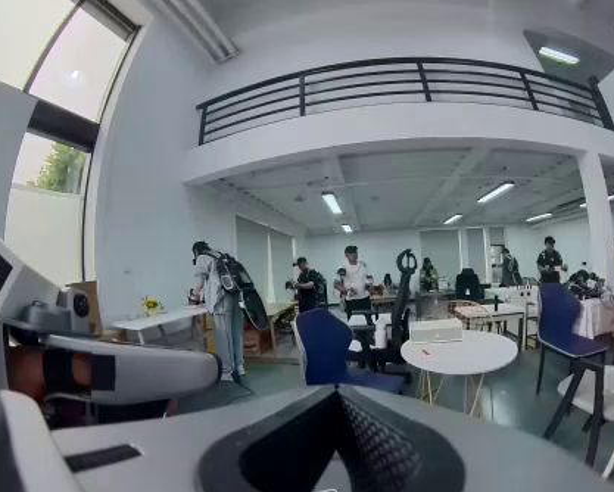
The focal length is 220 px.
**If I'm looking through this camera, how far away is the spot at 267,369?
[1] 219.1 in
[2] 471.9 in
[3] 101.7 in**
3

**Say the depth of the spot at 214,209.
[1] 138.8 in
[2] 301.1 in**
1

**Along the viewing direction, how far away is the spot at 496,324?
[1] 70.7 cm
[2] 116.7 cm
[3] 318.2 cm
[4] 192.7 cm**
4

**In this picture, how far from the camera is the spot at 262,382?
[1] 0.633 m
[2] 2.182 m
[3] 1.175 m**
2

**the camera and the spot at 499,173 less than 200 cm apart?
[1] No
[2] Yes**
1

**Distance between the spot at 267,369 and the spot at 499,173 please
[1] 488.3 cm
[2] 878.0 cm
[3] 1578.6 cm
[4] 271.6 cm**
1

